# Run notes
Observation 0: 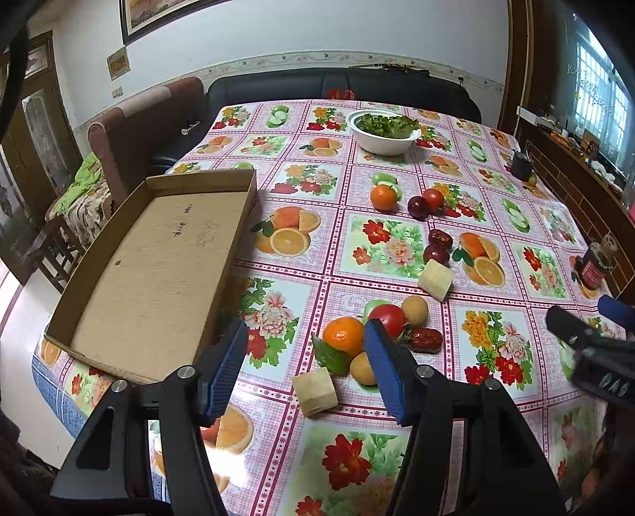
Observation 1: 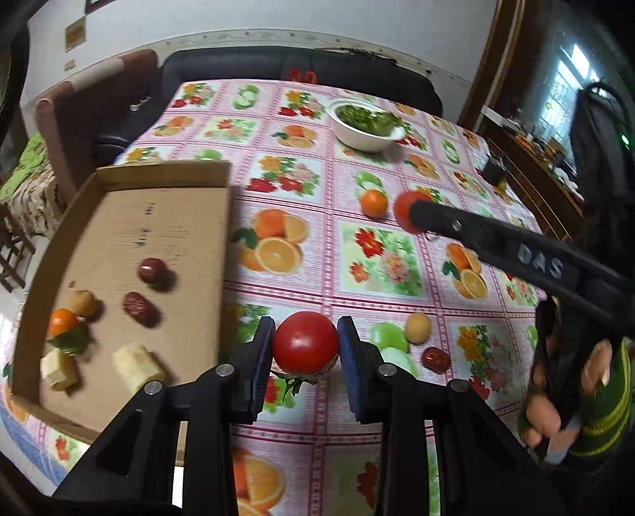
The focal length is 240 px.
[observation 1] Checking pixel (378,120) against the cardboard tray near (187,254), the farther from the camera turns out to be pixel (378,120).
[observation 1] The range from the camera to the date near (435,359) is 17.9 cm.
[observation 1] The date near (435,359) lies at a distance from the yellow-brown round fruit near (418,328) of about 3.4 cm.
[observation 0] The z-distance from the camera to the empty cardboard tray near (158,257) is 25.9 cm.
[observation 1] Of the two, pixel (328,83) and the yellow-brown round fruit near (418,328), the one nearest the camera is the yellow-brown round fruit near (418,328).
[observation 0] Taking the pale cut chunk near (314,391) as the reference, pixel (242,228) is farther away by 12.7 cm.
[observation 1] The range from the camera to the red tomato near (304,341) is 10.2 cm.
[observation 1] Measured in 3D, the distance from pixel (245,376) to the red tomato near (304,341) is 3.3 cm.
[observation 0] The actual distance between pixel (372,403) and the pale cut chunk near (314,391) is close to 5.1 cm.
